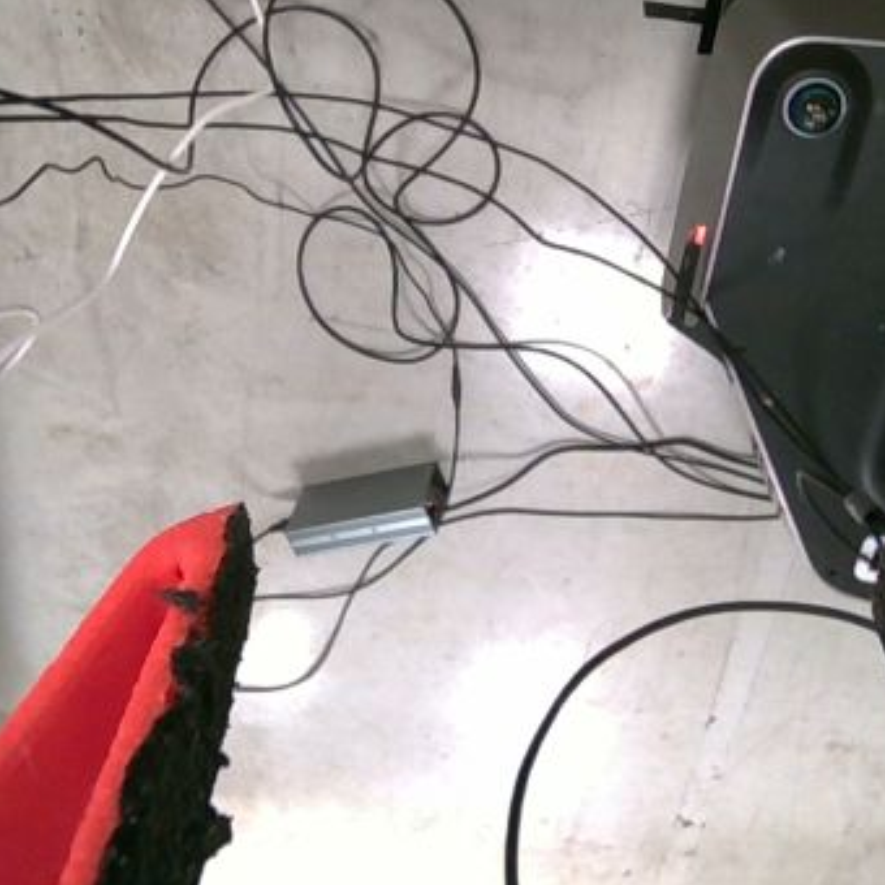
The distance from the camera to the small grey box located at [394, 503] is 139 cm.
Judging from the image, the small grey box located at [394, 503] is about 23 cm long.
